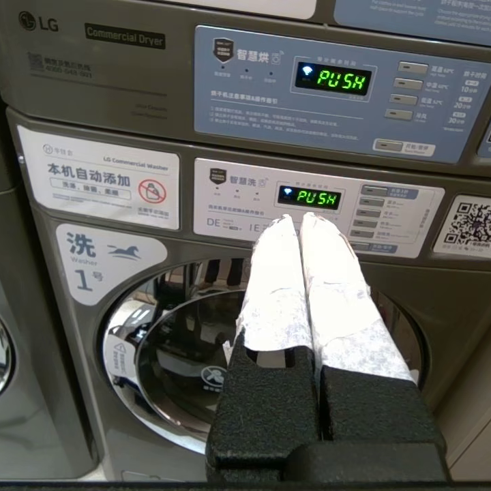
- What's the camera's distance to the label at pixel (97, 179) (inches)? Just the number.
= 20.4
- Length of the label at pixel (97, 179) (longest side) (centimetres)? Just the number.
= 18.5
